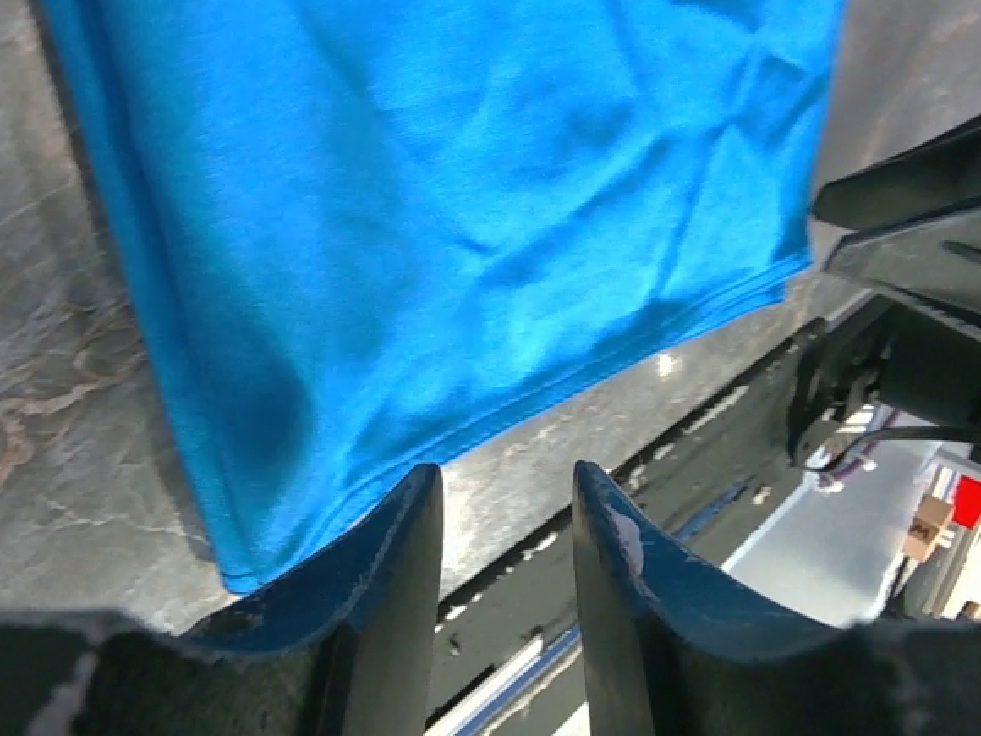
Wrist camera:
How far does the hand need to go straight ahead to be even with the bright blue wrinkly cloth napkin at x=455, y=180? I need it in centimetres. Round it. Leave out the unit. 5
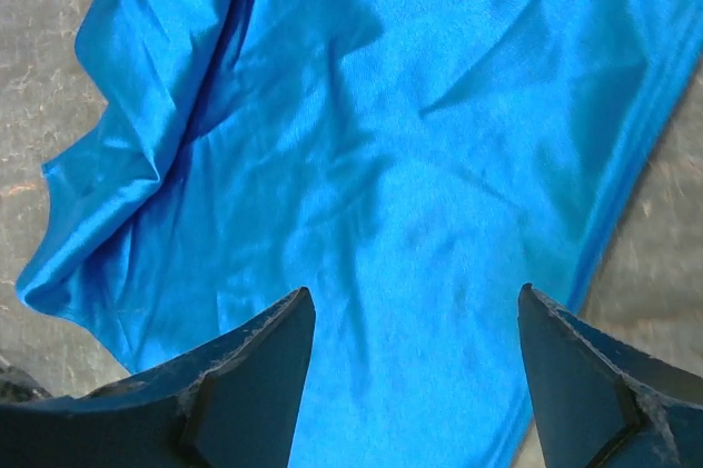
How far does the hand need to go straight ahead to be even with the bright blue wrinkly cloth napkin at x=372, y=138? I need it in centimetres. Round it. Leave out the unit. 10
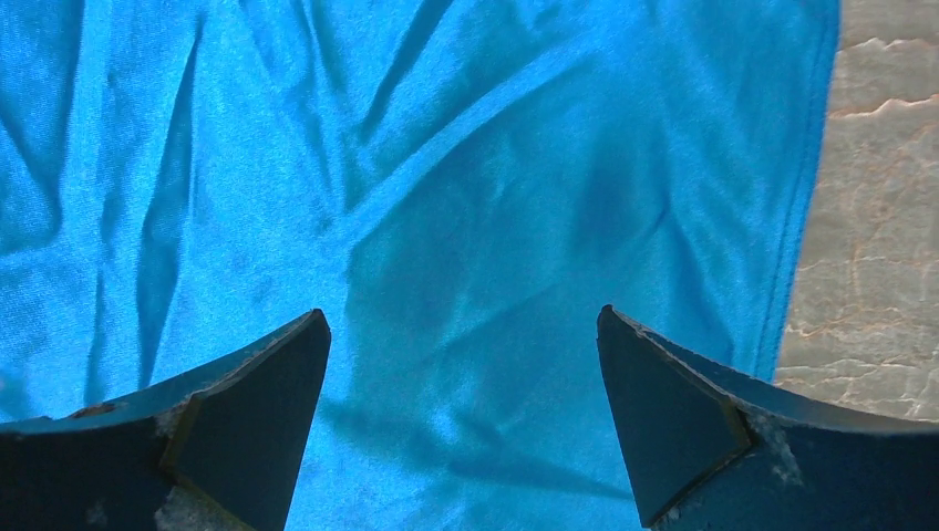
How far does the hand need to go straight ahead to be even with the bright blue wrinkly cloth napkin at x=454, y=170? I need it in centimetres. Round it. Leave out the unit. 5
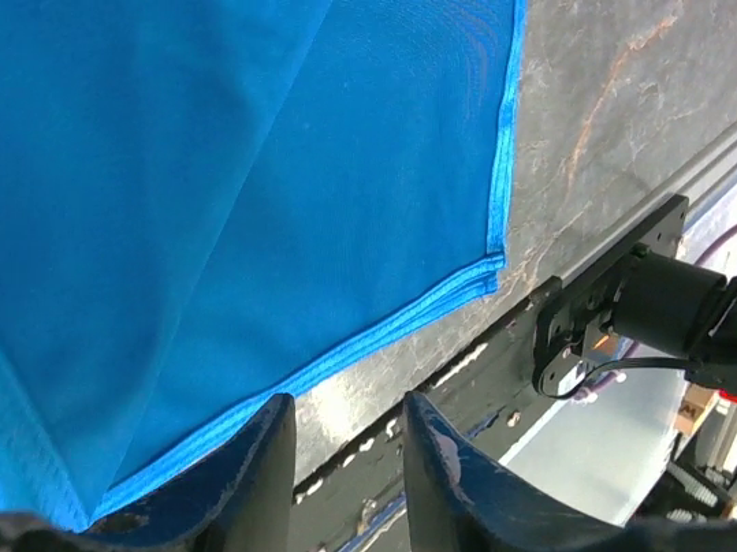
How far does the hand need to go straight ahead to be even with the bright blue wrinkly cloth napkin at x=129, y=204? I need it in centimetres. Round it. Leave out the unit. 4
